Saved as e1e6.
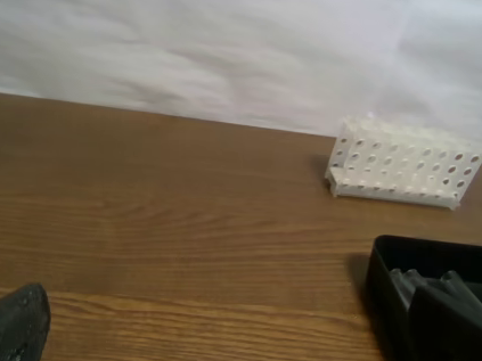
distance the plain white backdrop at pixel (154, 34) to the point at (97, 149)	20 centimeters
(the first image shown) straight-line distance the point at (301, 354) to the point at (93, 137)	39 centimeters
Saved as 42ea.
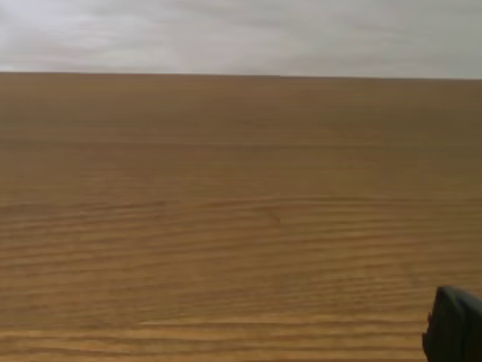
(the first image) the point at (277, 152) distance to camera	57 centimeters
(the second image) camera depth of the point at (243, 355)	30 centimeters
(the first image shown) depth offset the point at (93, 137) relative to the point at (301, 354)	23 centimeters
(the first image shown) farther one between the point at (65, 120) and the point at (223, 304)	the point at (65, 120)
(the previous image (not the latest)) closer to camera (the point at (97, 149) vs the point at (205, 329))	the point at (205, 329)
